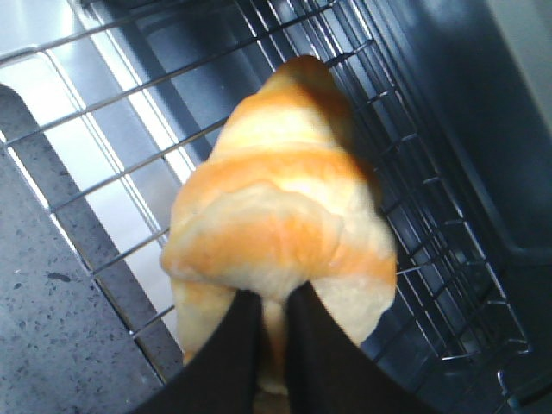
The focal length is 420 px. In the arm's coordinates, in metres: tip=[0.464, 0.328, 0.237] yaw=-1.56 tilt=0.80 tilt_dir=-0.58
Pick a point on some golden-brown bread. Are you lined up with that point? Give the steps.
Golden-brown bread: pixel (274, 215)
Going straight down, the gripper lands at: (168, 319)
Gap right in the picture ≈ -0.010 m, after correcting for the viewing angle (in raw pixels, the point is right of the landing spot)
Gap up in the picture ≈ 0.023 m
Picture right, in the arm's axes = (cos(yaw), sin(yaw)) = (cos(-1.56), sin(-1.56)) = (0.011, -1.000)
Picture up, in the arm's axes = (-sin(yaw), cos(yaw)) = (1.000, 0.011)
Move = gap right × picture right + gap up × picture up = -0.010 × (0.011, -1.000) + 0.023 × (1.000, 0.011) = (0.023, 0.010) m
Target = tip + move = (0.464, 0.328) + (0.023, 0.010) = (0.487, 0.338) m
Length of the move = √(0.023² + 0.010²) = 0.025 m
Lined up (within 0.02 m)? 0.025 ≥ 0.02, so no
